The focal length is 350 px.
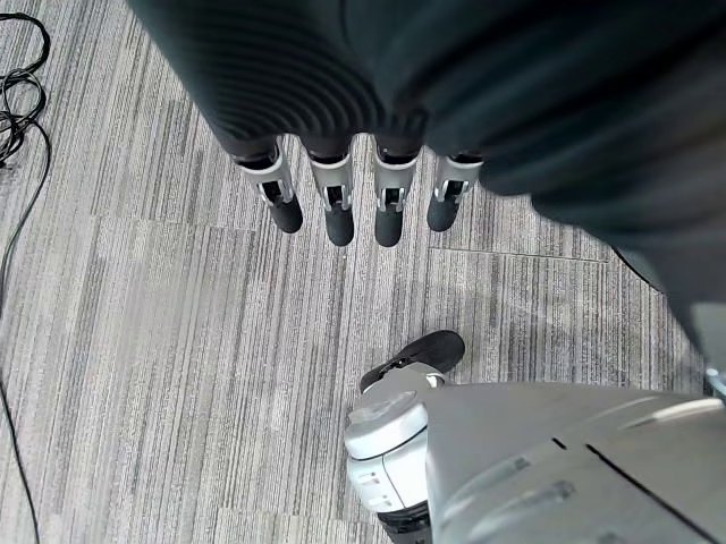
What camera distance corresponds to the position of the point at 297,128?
82 mm

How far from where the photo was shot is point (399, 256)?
0.644 m

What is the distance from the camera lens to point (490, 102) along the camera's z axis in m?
0.078

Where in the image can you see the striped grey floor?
[170, 340]

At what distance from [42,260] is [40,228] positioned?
0.207 feet

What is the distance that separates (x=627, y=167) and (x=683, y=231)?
2.2 centimetres

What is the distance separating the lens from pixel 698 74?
0.062m

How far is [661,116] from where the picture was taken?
6.9 centimetres

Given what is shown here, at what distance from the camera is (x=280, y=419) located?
0.615m

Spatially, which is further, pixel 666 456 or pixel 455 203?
pixel 455 203

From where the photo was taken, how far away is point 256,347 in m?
0.632

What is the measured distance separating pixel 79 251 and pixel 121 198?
0.409 ft

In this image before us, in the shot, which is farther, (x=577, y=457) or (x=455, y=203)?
(x=455, y=203)

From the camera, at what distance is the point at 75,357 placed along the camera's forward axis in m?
0.646

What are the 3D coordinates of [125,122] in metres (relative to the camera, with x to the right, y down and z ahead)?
(-0.485, -0.335, 0.702)

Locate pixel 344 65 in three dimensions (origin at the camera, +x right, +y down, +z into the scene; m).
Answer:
(-0.005, -0.039, 0.060)

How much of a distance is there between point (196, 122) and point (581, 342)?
819 millimetres

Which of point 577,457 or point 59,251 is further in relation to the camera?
point 59,251
